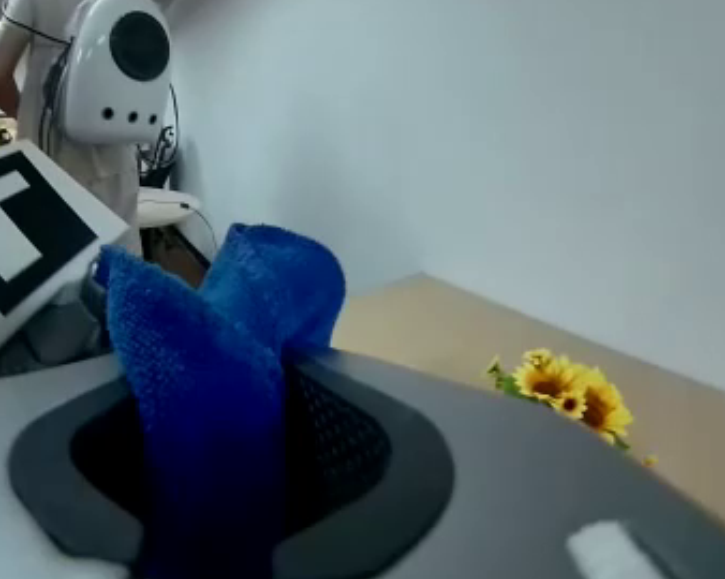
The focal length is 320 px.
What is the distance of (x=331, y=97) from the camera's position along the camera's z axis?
3.579ft

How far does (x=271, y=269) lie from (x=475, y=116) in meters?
0.889

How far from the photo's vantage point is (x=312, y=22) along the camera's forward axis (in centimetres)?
102.6

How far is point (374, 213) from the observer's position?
1.122 meters

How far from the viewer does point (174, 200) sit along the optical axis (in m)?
1.502

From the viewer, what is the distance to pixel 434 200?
95.8 centimetres

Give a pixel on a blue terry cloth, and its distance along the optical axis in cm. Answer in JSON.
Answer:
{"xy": [204, 417], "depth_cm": 7.8}

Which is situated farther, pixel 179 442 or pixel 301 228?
pixel 301 228

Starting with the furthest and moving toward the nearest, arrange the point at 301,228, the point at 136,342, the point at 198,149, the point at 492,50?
1. the point at 198,149
2. the point at 301,228
3. the point at 492,50
4. the point at 136,342

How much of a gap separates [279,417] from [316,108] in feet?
4.290

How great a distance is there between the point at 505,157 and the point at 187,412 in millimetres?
888

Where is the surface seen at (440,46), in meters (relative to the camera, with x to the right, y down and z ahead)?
(0.269, -0.650, 0.779)

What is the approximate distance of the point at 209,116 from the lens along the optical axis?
176.0 centimetres

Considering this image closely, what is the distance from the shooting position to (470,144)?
0.834 m

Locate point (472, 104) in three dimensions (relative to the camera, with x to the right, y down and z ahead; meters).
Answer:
(0.320, -0.459, 0.791)

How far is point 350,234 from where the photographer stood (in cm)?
121.9

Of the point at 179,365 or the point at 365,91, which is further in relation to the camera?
the point at 365,91

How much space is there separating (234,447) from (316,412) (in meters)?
0.024
